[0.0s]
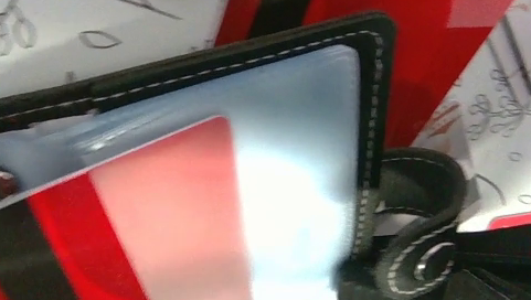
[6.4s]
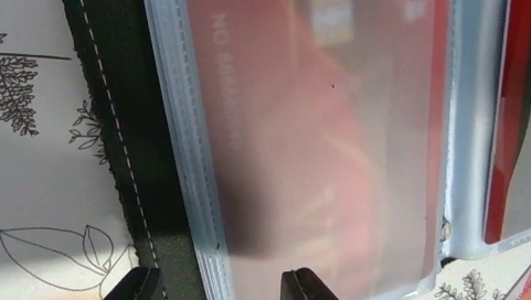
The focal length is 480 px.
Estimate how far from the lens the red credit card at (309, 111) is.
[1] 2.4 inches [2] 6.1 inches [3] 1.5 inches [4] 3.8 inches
[4]
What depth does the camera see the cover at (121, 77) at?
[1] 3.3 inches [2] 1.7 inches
[1]
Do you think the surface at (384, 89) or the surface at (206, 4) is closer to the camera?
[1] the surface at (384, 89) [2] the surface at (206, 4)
[2]
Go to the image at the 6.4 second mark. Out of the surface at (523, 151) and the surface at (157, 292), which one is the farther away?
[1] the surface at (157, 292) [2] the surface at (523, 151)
[2]
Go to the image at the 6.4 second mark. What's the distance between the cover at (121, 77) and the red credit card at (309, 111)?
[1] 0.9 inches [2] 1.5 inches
[2]
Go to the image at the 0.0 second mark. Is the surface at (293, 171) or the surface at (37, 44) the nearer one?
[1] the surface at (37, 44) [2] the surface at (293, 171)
[1]
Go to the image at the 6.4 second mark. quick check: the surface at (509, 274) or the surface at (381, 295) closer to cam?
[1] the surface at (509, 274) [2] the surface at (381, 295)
[2]
